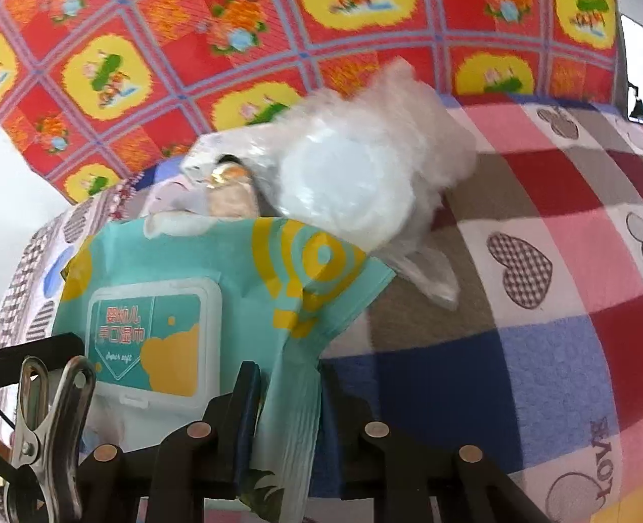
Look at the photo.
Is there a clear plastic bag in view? Yes, there is a crumpled clear plastic bag.
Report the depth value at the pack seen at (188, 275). 0.131 metres
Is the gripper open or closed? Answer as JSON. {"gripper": "open"}
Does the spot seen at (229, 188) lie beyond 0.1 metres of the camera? yes
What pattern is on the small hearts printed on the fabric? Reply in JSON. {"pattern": "checked"}
